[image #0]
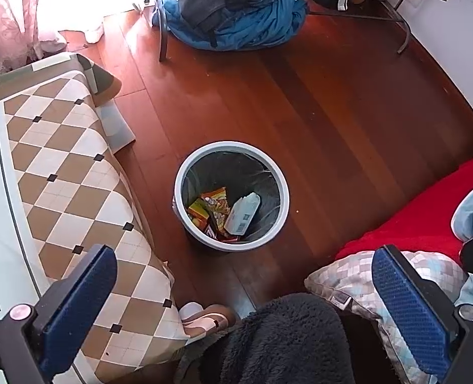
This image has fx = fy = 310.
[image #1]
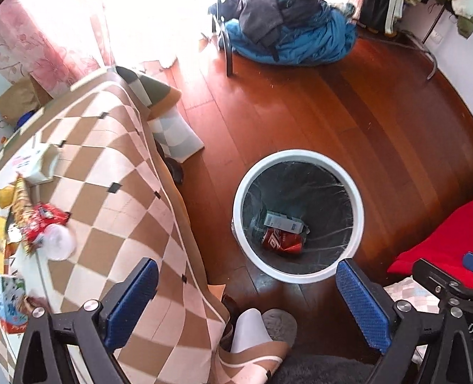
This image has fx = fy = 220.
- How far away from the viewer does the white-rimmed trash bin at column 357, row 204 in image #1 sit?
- ~366 mm
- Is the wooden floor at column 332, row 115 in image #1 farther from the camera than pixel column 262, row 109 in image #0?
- no
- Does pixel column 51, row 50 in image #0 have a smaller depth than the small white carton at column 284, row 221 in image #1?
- no
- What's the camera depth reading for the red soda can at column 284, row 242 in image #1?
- ~553 mm
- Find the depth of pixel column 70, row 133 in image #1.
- ~244 mm
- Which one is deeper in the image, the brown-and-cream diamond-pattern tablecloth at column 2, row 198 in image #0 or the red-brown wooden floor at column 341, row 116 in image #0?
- the red-brown wooden floor
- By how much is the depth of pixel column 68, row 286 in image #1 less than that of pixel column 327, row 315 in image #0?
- 208 mm
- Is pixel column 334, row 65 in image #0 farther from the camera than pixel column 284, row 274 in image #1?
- yes
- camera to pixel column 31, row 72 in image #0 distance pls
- ~459 mm
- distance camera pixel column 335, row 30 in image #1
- ~623 mm
